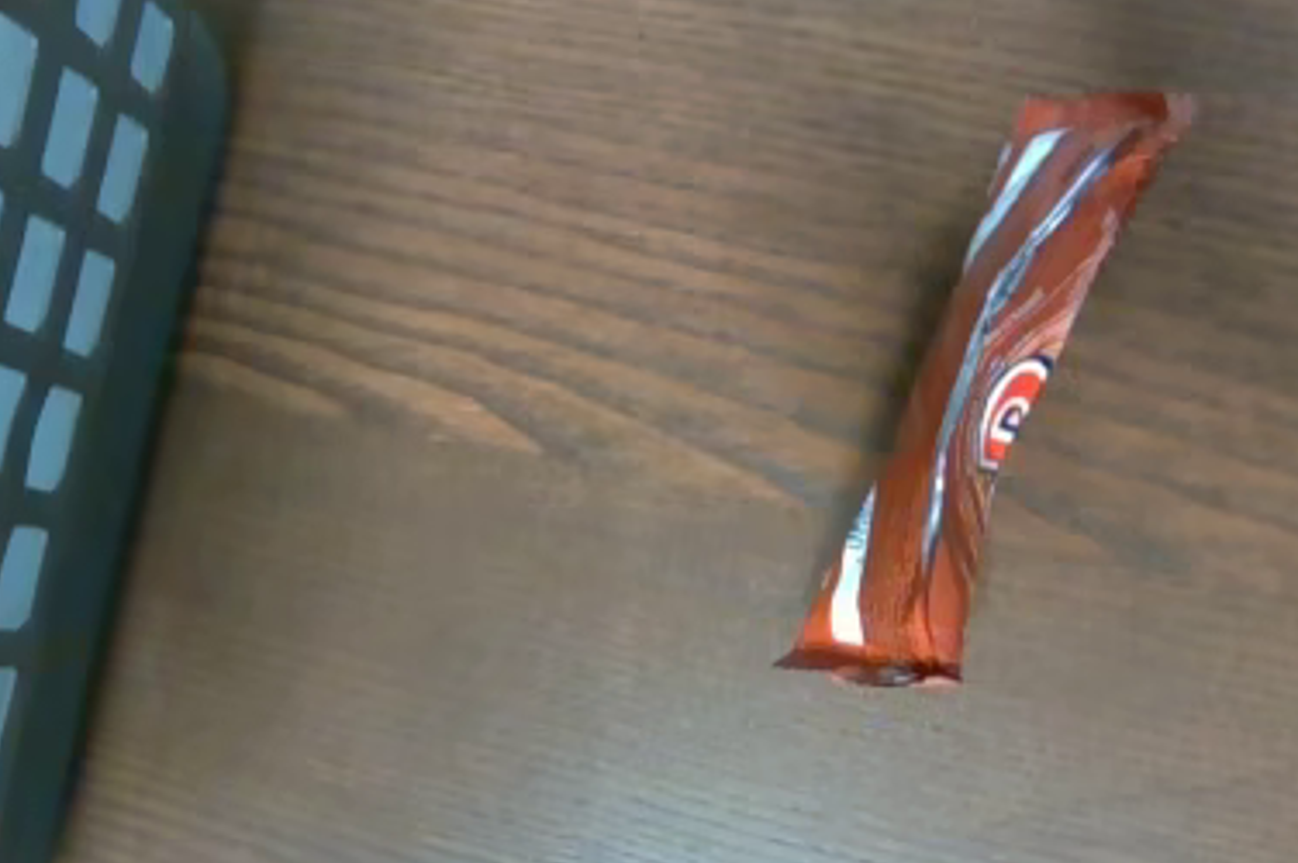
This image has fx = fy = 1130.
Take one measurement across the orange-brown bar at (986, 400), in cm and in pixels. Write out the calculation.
True size ≈ 17.0 cm
Edges: (864, 681), (1119, 96)
Apparent size = √((1119 − 864)² + (681 − 96)²) = 638 px
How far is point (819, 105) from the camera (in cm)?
32.8
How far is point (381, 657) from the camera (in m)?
0.329
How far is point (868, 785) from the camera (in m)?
0.309
